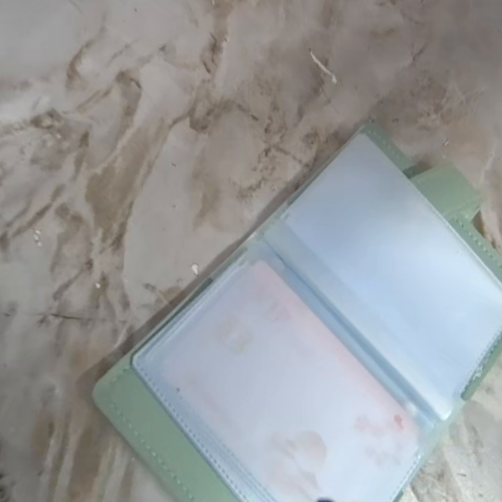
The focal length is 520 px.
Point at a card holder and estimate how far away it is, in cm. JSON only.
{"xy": [400, 251], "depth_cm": 21.0}
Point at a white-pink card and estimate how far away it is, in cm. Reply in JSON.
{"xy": [279, 396], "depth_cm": 18.6}
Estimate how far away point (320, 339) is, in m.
0.195
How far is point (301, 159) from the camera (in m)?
0.227
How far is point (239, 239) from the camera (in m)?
0.210
